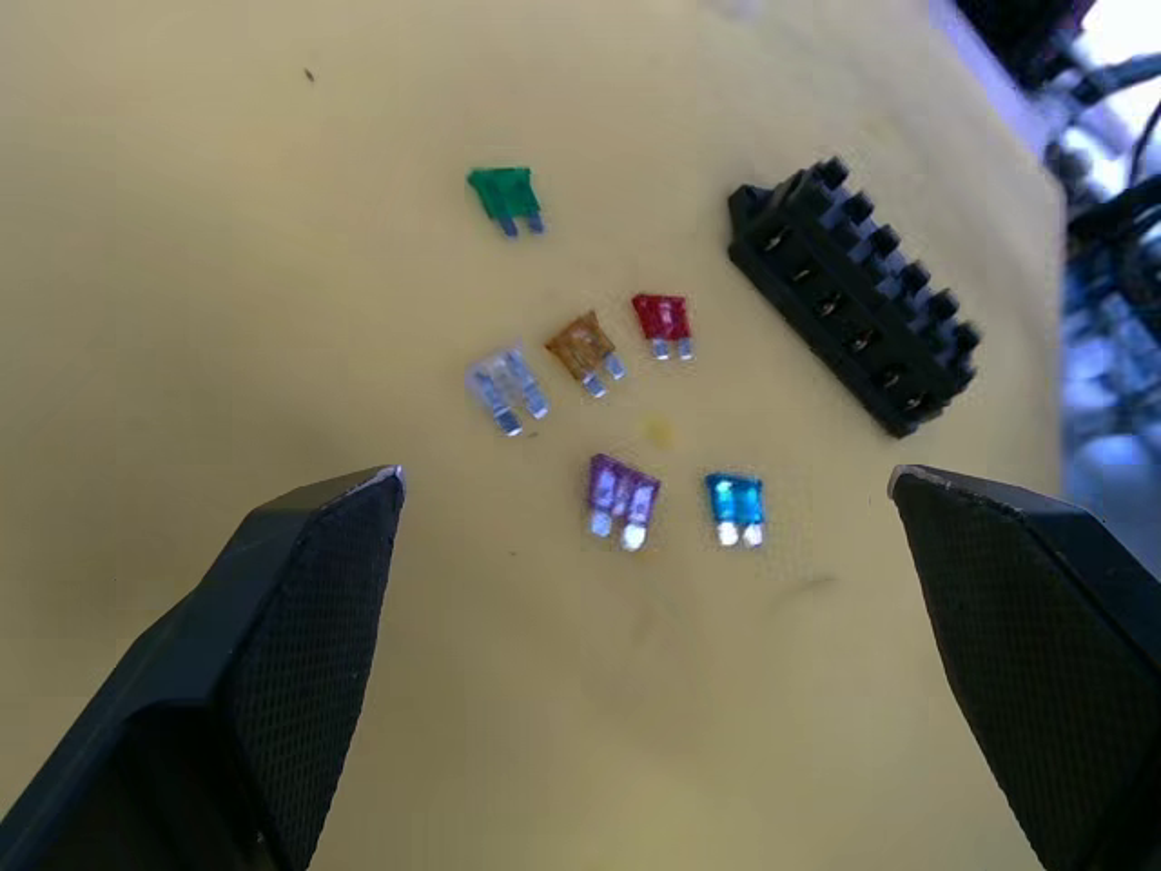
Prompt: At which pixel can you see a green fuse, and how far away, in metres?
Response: (505, 195), 0.19m

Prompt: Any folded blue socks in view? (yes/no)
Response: No

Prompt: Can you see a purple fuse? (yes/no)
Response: Yes

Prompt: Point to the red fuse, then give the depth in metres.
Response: (659, 323), 0.20m

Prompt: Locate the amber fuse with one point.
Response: (586, 345)

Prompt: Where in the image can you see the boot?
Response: I can't spot any boot.

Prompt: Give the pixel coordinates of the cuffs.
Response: I can't spot any cuffs.

